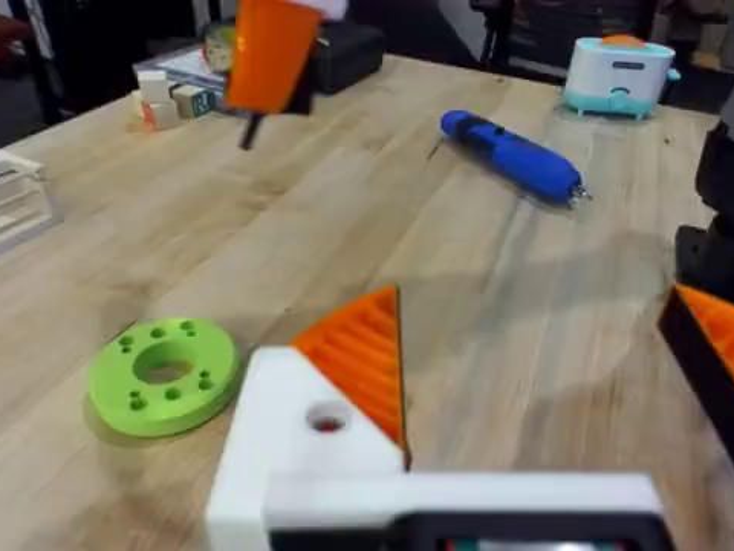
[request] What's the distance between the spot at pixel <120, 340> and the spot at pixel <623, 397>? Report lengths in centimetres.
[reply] Roughly 33.6 centimetres in a straight line.
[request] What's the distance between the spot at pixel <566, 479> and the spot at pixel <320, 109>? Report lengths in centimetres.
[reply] Roughly 71.2 centimetres in a straight line.
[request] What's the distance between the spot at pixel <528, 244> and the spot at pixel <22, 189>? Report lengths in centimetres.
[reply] Roughly 44.5 centimetres in a straight line.
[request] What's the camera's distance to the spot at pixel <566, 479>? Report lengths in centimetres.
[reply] Looks like 10.1 centimetres.
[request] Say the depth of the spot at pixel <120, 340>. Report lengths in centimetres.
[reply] About 37.2 centimetres.
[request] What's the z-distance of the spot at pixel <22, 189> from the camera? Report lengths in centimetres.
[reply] Depth: 49.2 centimetres.
